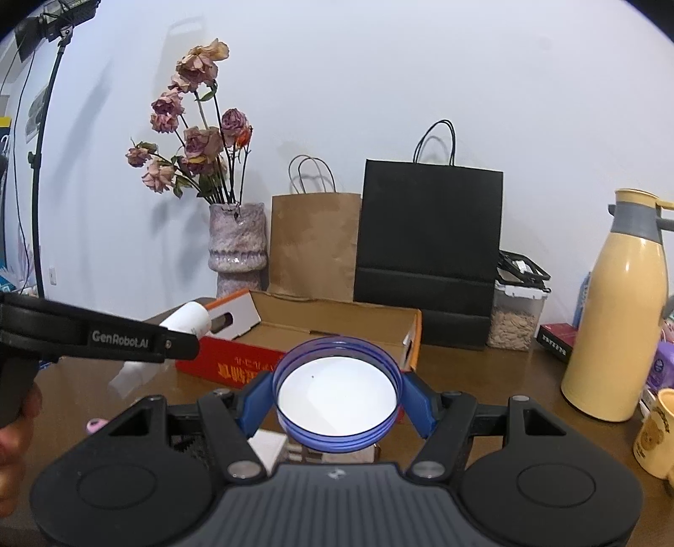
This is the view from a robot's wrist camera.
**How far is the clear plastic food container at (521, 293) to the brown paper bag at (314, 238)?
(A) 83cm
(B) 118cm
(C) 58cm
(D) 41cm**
D

